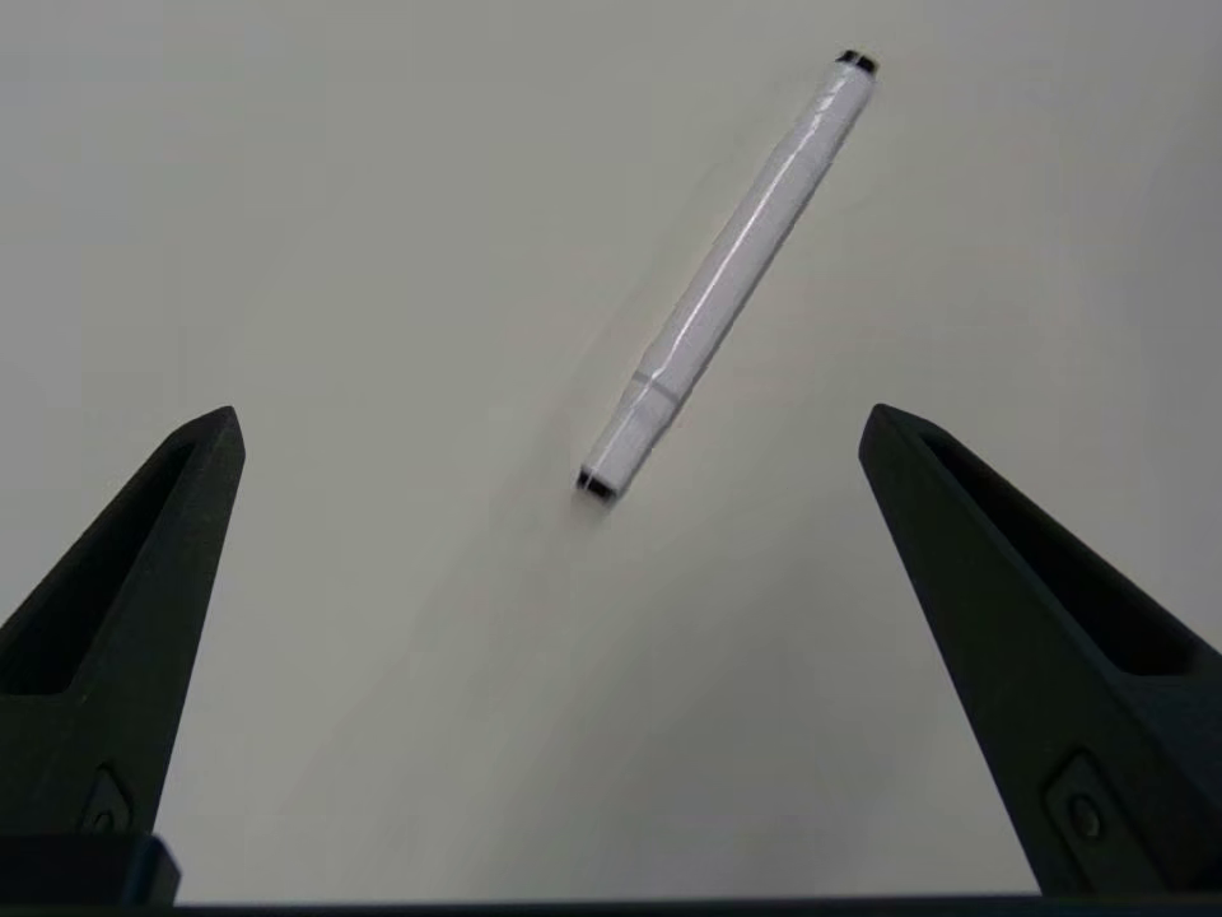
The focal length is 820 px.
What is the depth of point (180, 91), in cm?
29.5
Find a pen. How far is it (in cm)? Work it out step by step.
Position in the image: (728, 270)
Opposite edges: (592, 493), (864, 56)
Size in the image = √((864 - 592)² + (493 - 56)²) = 515 px
Physical size ≈ 15.3 cm
Depth = focal length × physical size / size in the image = 820 × 15.3 / 515 = 24.4 cm
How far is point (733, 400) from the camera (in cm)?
25.2
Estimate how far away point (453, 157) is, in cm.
27.5
